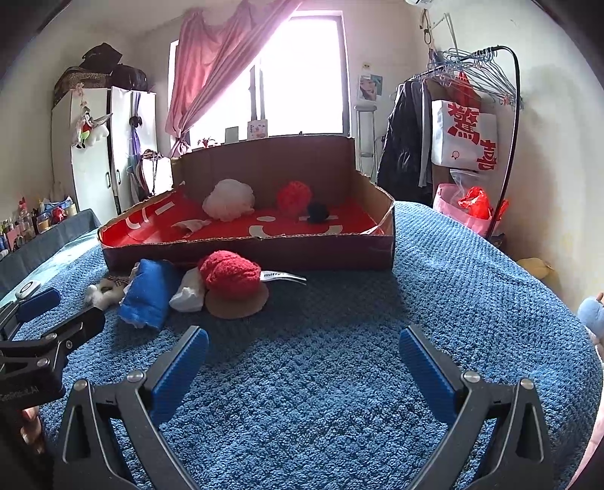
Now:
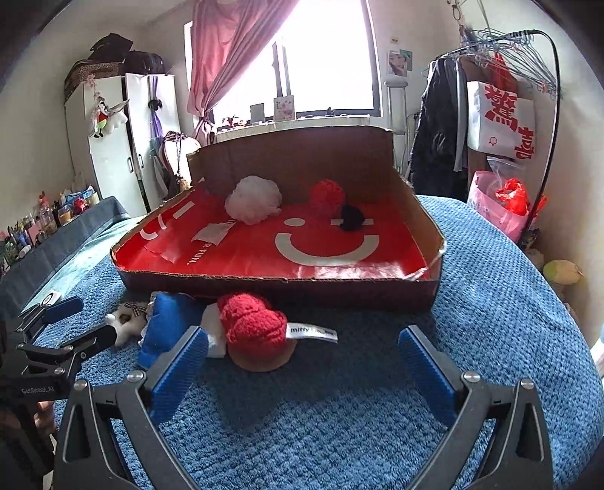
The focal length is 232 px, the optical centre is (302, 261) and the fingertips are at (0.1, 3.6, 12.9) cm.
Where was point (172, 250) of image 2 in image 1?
[153, 239]
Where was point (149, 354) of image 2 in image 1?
[130, 306]
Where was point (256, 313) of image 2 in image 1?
[234, 258]
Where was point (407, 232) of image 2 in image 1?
[367, 218]
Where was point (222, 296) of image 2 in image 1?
[202, 258]
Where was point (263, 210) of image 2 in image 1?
[238, 208]
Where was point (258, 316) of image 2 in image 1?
[236, 260]
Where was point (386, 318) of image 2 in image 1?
[352, 274]
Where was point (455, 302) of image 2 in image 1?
[415, 266]
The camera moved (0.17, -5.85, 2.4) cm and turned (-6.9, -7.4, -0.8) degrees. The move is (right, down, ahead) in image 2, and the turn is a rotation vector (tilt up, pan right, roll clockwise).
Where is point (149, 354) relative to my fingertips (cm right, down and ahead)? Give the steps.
In image 1: (130, 306)
Lens distortion: too large to triangulate
Depth ≈ 14.6 cm
Right of the camera ≈ -12.3 cm
Down from the camera ≈ 7.4 cm
Offset = (right, down, depth) − fingertips = (-12.3, 7.4, 14.6) − (0.1, 3.6, 12.9) = (-12.4, 3.8, 1.7) cm
Would closing now pinch that exact spot? no
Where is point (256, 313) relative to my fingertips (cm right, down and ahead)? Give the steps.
In image 1: (234, 258)
Lens distortion: small
Without the rotation = (234, 258) rotated by (6.9, 7.4, 0.8) degrees = (265, 230)
Disparity in y = 230 − 313 = -83 px
Pixels from centre = 230 − 261 = -31 px
Depth = (focal length × move down − pixels from centre × move ahead) / disparity = (232 × (-5.85) − (-31) × 2.4) / (-83) = (-1357.2 − (-74.4)) / (-83) = -1282.8 / (-83) = 15.5 cm
Right of the camera ≈ -3.2 cm
Down from the camera ≈ 3.6 cm
Offset = (right, down, depth) − fingertips = (-3.2, 3.6, 15.5) − (0.1, 3.6, 12.9) = (-3.3, 0.0, 2.6) cm
Would closing now pinch that exact spot? no
